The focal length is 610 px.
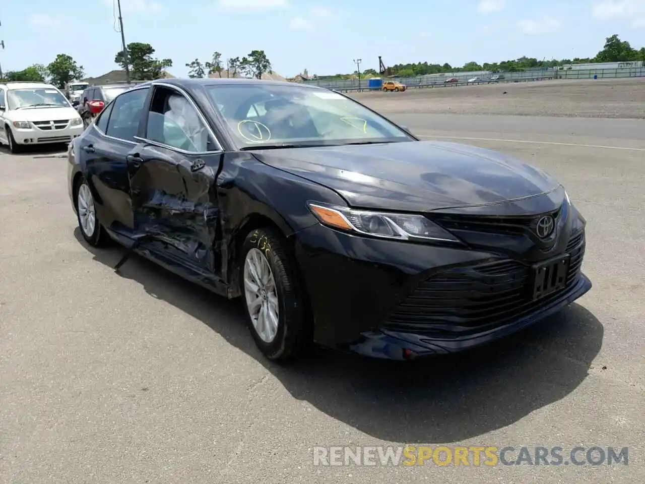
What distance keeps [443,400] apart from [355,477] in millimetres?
753

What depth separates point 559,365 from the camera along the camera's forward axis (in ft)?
11.2

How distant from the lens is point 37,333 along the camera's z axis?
4.26 m

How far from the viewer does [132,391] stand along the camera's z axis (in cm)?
341

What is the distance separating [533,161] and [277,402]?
8.58 m

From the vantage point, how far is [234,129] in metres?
4.10

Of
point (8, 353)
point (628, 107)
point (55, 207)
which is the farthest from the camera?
point (628, 107)

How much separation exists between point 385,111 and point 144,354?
2982 cm

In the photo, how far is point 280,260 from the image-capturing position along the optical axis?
3330mm

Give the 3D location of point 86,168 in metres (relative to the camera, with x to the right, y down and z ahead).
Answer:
(-2.29, -0.71, 5.91)

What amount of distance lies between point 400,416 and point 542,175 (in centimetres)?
172

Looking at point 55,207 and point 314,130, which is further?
point 55,207

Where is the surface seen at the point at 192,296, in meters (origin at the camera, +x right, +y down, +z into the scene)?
(-1.03, 0.43, 4.84)

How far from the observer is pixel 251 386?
3395mm

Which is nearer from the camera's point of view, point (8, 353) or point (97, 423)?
point (97, 423)

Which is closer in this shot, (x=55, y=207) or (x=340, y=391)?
(x=340, y=391)

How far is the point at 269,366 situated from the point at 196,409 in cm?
56

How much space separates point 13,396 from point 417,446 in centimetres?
226

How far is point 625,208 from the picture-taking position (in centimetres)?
698

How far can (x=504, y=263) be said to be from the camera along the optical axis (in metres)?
3.00

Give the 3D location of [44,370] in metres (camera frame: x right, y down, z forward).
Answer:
(-1.69, 0.78, 3.71)

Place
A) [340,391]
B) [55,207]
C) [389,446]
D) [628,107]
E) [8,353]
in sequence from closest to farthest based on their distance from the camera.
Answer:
[389,446], [340,391], [8,353], [55,207], [628,107]

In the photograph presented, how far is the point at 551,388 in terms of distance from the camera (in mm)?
3186
